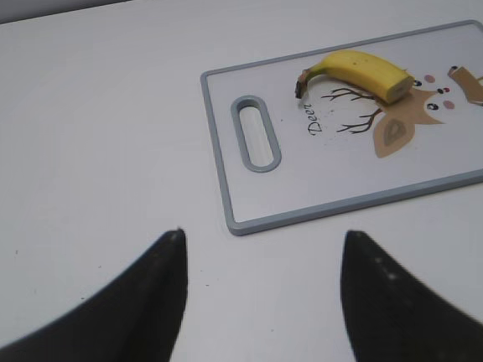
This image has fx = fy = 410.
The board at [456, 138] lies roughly 36.0 cm from the fingertips.
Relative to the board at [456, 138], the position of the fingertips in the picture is lower.
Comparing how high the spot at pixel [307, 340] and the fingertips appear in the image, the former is lower.
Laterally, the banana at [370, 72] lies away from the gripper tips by 11.9 cm right.
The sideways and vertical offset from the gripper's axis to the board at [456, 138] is 19.7 cm right and 6.3 cm down.
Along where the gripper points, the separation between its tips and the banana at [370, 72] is 34.7 cm.
